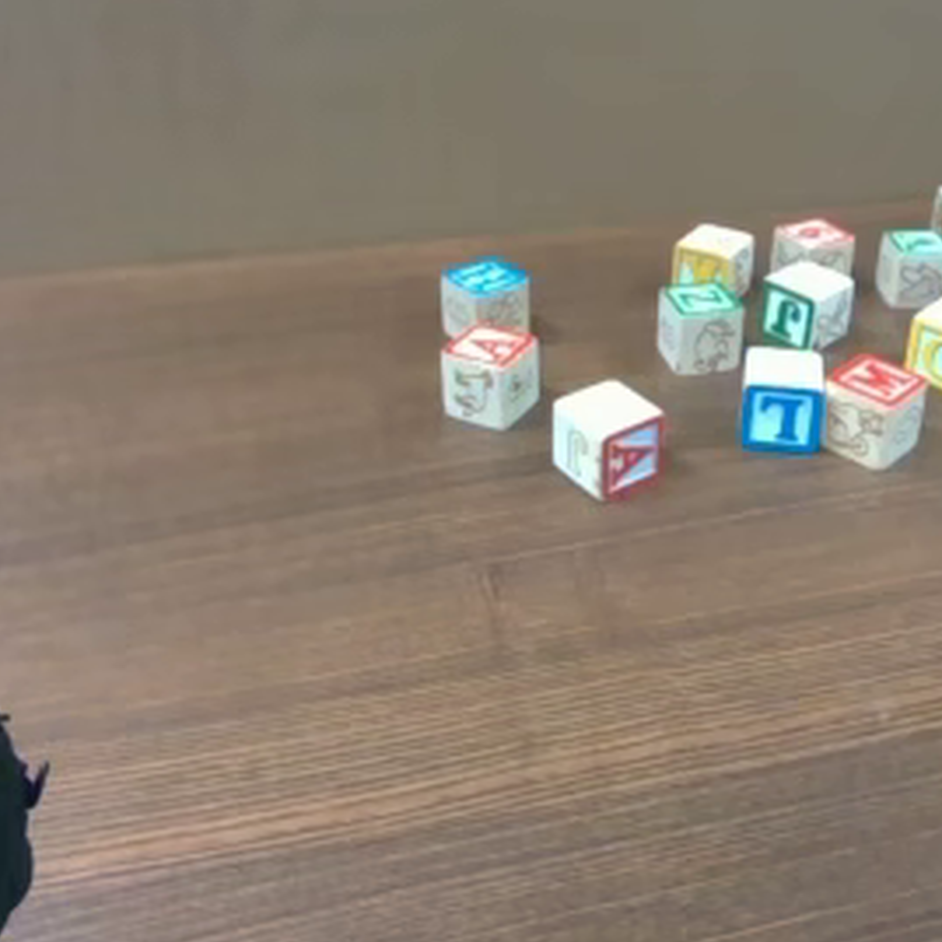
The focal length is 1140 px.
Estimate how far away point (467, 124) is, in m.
0.60
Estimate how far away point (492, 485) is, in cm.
42.4
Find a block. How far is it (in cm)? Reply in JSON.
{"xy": [611, 425], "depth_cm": 40.7}
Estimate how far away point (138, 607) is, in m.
0.36
